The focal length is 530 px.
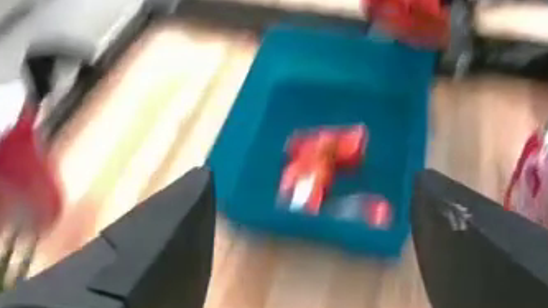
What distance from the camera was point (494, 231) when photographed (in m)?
0.079

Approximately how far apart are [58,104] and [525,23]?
2.011ft

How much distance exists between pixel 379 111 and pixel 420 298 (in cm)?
22.9

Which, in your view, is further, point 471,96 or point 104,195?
point 471,96

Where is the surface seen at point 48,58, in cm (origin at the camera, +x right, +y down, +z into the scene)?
(-26.5, -11.2, 61.6)

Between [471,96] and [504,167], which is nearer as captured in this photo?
[504,167]

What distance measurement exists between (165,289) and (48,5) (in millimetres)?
2715

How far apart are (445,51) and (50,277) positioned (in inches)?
25.47

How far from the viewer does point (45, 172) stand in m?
0.462

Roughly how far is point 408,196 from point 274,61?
23.1 cm

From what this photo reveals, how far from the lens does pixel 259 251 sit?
1.573ft

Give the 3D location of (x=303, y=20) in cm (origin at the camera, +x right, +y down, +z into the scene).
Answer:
(4.1, -18.6, 73.0)

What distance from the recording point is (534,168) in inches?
16.10

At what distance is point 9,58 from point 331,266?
2.099 metres

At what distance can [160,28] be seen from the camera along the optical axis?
28.70 inches

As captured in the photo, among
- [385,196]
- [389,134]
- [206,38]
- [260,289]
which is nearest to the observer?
[260,289]

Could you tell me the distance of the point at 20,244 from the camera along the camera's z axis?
0.483m

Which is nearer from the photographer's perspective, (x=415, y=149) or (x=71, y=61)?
(x=415, y=149)

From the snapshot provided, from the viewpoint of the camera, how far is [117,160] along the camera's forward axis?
0.557 metres

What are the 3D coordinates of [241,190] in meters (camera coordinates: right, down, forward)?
(-0.032, 0.034, 0.527)

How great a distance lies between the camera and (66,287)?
0.062m

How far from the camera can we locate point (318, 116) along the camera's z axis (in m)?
0.603

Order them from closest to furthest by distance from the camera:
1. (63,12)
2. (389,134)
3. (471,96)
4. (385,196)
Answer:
(385,196), (389,134), (471,96), (63,12)
